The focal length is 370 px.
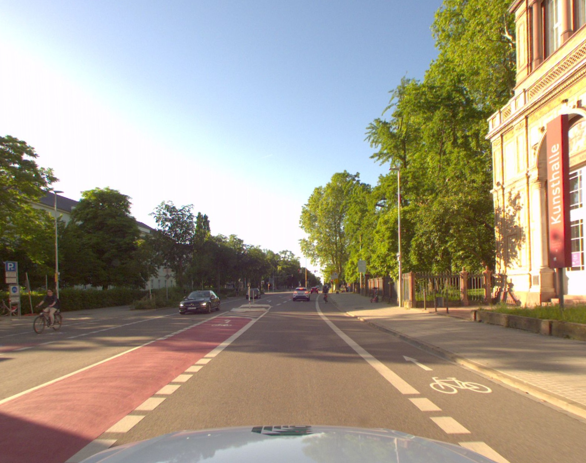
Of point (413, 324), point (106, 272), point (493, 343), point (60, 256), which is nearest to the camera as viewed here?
point (493, 343)

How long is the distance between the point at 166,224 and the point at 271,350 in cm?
3277

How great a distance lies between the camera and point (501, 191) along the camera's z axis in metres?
21.1

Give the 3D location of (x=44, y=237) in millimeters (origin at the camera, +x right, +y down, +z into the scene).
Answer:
(-18882, 504, 27054)

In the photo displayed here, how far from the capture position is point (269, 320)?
15973 millimetres

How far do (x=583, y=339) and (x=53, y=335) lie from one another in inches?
610

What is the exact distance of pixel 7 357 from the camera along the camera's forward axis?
25.7 feet

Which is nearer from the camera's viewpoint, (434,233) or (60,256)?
(434,233)

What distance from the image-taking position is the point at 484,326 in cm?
1123

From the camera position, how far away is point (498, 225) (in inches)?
839

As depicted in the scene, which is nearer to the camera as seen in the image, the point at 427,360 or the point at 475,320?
the point at 427,360

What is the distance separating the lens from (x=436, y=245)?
21.8m

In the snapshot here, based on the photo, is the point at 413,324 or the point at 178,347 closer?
the point at 178,347

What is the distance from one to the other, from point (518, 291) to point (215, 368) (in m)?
17.8

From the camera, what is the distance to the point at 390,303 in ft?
88.0

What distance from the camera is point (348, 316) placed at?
18085 millimetres

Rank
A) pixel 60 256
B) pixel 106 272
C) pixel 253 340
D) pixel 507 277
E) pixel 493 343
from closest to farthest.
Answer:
pixel 493 343
pixel 253 340
pixel 507 277
pixel 60 256
pixel 106 272

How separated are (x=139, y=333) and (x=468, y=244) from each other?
22.3 metres

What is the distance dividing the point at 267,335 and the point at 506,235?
15854mm

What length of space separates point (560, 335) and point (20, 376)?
11.7 meters

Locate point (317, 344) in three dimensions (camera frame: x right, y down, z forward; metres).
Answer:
(0.63, 2.89, 9.13)

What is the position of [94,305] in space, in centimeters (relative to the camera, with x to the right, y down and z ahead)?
(-1687, 619, 2962)

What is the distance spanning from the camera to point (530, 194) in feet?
61.5
